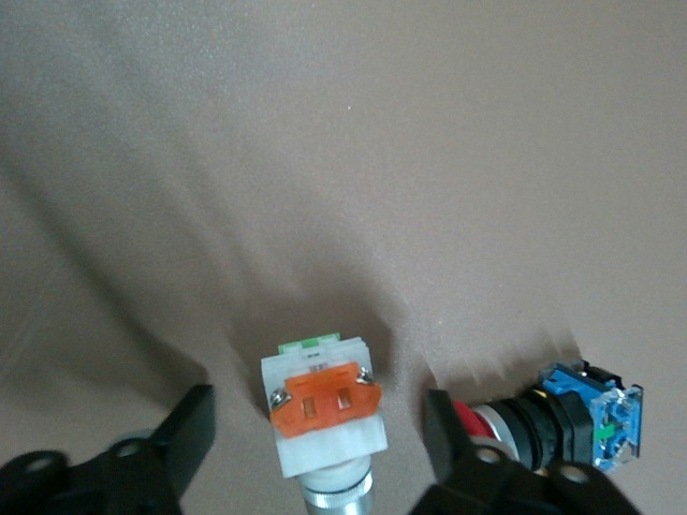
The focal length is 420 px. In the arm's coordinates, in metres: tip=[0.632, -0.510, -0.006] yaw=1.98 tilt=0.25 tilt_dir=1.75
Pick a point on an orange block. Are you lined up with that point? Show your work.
Orange block: at (323, 412)
Going straight down, the gripper lands at: (320, 419)
Offset right in the picture: about -0.004 m
Offset up in the picture: about 0.019 m
Picture right, in the arm's axes = (cos(yaw), sin(yaw)) = (cos(1.98), sin(1.98)) = (-0.398, 0.917)
Picture up, in the arm's axes = (-sin(yaw), cos(yaw)) = (-0.917, -0.398)
Move = offset right * picture right + offset up * picture up = -0.004 * (-0.398, 0.917) + 0.019 * (-0.917, -0.398) = (-0.016, -0.011) m
New position = tip + move = (0.632, -0.510) + (-0.016, -0.011) = (0.616, -0.521) m
Length of the move = sqrt((-0.016)^2 + (-0.011)^2) = 0.019 m
Lined up (within 0.02 m)? 0.019 < 0.02, so yes
